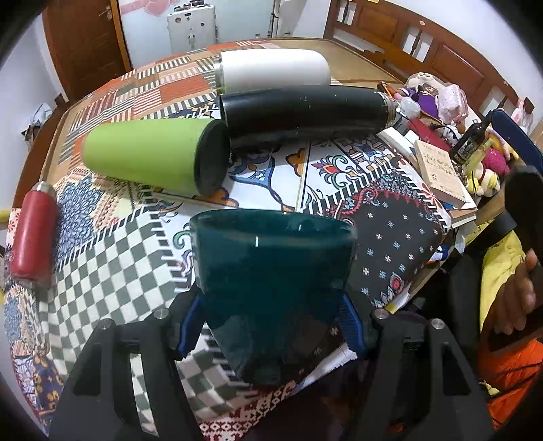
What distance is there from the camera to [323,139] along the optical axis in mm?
220

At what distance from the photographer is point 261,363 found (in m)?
0.077

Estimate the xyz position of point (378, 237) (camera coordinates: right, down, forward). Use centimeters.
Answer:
(9.6, 1.7, 17.1)

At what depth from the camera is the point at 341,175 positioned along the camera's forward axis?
8.03 inches

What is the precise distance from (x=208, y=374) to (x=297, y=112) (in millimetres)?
225

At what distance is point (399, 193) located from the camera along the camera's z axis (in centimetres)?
19.9

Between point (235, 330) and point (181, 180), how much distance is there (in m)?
0.113

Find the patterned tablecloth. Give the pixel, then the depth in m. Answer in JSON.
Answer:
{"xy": [390, 231], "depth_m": 0.175}

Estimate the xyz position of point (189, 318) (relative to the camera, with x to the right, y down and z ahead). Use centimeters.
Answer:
(-3.5, 4.2, 7.6)

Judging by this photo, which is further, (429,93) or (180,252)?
(429,93)

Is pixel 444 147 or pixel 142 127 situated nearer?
pixel 142 127

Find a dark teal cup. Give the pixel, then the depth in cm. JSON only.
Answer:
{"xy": [272, 271], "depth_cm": 6.9}

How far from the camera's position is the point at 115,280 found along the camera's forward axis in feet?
0.455

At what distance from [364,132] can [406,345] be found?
0.230 m

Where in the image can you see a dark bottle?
(470,139)

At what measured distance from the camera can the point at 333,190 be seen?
194 millimetres

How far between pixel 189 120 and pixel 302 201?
11.9 centimetres

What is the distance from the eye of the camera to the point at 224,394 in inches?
4.13

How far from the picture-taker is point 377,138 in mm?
242

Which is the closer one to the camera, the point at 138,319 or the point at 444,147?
the point at 138,319
